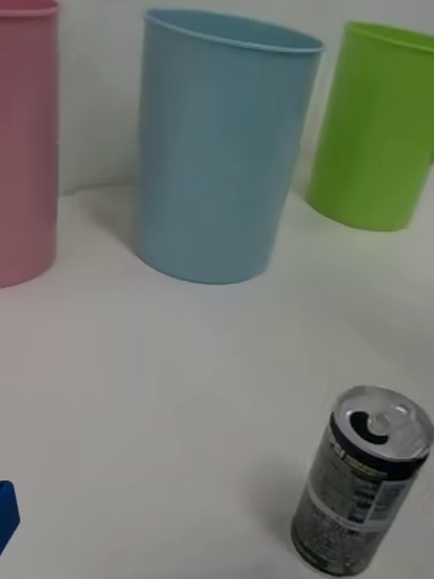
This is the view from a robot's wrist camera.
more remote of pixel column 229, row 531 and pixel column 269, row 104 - pixel column 269, row 104
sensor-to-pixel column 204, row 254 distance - 22.0 inches
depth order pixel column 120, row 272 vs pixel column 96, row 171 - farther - pixel column 96, row 171
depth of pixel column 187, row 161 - 20.2 inches
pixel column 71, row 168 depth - 27.9 inches
